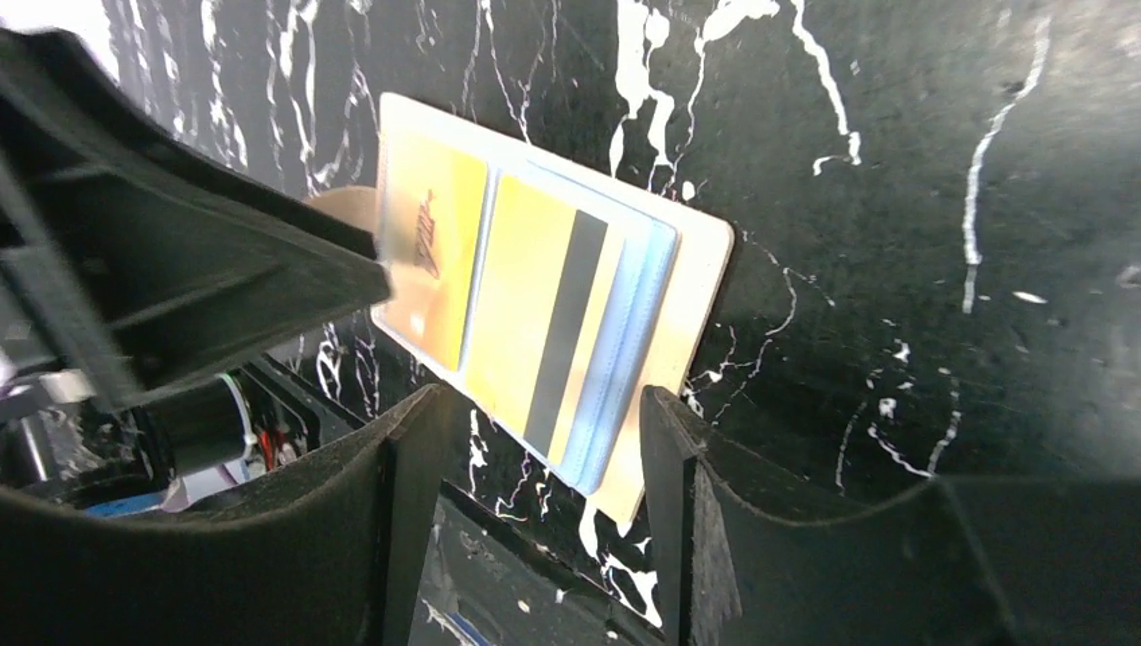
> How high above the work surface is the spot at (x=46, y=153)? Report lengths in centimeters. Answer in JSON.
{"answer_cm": 11.7}
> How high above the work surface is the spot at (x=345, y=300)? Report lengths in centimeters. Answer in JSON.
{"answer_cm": 5.2}
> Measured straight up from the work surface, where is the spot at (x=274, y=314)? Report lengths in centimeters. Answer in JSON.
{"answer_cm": 7.2}
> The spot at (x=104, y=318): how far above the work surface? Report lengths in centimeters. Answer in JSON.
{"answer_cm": 11.4}
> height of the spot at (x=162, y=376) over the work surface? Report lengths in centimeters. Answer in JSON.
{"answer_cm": 10.3}
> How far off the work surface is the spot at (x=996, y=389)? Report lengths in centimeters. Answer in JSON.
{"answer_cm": 0.0}
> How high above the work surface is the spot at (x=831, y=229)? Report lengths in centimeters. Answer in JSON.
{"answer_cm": 0.0}
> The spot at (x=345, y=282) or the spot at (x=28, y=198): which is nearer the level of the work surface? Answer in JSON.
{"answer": "spot at (x=345, y=282)"}
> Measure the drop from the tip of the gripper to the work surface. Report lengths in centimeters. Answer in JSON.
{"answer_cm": 4.4}
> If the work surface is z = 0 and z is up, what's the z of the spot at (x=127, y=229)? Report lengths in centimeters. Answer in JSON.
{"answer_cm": 10.5}
